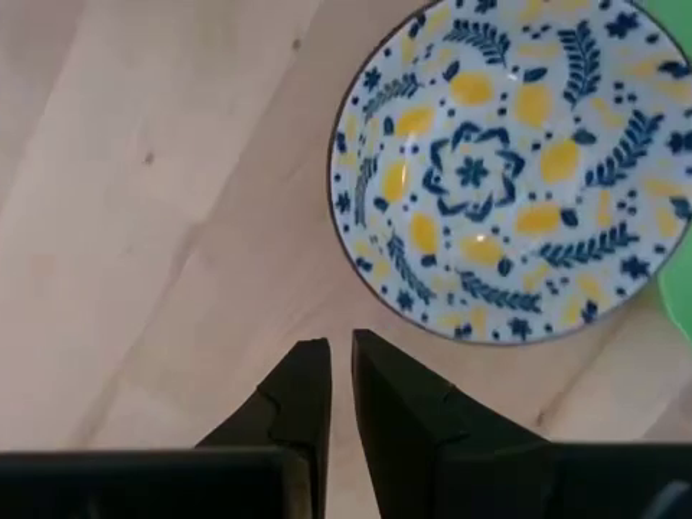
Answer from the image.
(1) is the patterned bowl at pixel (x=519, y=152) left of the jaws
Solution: No
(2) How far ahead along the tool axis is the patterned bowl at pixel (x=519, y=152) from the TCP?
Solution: 0.105 m
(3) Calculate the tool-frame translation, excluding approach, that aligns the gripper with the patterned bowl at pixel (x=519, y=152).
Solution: Right 0.086 m and up 0.033 m
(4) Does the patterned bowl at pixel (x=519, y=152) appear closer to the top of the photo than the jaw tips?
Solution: Yes
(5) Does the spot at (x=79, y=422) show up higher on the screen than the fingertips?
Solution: No
